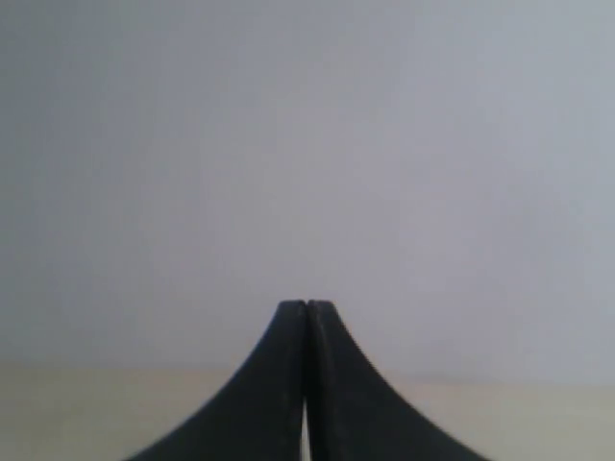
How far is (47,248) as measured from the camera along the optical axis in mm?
619

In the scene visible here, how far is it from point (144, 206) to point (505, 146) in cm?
47.7

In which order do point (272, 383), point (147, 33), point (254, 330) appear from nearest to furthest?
point (272, 383) → point (147, 33) → point (254, 330)

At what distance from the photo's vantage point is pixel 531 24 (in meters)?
0.578

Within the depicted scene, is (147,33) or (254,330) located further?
(254,330)

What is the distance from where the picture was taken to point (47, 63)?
21.55 inches

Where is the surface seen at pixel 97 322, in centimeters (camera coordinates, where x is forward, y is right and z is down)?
(66.4, -29.0, 15.7)

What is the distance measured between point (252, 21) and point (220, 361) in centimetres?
47.6

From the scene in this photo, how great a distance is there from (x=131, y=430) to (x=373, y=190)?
0.433 m

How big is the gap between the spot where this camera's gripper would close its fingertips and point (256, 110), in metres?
0.493

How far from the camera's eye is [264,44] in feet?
1.843

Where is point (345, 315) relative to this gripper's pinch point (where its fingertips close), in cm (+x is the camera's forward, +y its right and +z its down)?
(57.8, 5.7, 12.5)

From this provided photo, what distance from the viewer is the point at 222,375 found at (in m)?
0.715

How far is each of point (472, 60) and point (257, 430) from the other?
23.72 inches

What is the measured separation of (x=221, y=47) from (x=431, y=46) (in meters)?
0.253

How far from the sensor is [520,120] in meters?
0.616

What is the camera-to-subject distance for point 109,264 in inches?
24.99

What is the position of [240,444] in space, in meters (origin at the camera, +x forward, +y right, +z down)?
(0.061, -0.008, 0.030)

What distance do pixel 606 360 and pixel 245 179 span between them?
0.649 m

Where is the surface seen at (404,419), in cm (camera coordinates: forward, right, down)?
(6.9, 1.4, 3.1)

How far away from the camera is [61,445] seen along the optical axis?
564 millimetres

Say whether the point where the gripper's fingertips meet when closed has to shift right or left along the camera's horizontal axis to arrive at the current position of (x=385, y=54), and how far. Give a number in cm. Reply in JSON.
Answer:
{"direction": "right", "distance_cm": 9.5}

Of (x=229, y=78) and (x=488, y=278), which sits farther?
(x=488, y=278)

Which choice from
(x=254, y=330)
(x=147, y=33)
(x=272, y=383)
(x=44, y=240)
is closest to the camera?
(x=272, y=383)

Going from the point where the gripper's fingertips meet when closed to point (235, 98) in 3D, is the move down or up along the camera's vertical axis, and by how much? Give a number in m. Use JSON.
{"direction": "up", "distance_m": 0.167}

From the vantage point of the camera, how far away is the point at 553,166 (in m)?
0.641

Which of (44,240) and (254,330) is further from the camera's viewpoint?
(254,330)
